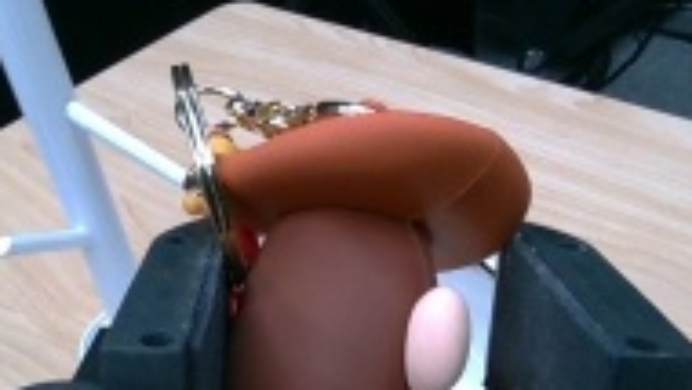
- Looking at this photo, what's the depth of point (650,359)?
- Approximately 0.07 m
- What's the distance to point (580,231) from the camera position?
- Approximately 0.40 m
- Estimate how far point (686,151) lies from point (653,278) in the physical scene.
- Approximately 0.10 m
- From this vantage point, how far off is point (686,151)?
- Approximately 0.44 m
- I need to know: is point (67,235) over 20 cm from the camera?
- Yes
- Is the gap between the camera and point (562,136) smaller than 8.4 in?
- No
